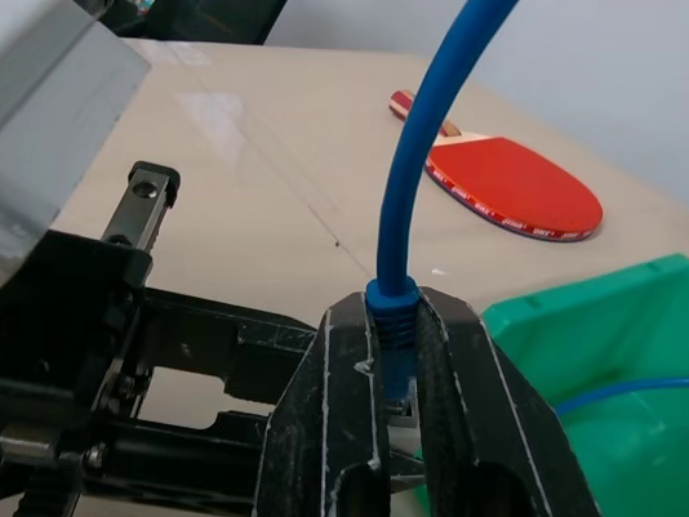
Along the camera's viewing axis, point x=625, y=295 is 21.8 centimetres out.
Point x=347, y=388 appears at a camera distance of 6.6 centimetres.
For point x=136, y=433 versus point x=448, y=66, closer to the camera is point x=448, y=66.
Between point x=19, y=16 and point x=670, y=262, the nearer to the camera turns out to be point x=19, y=16.
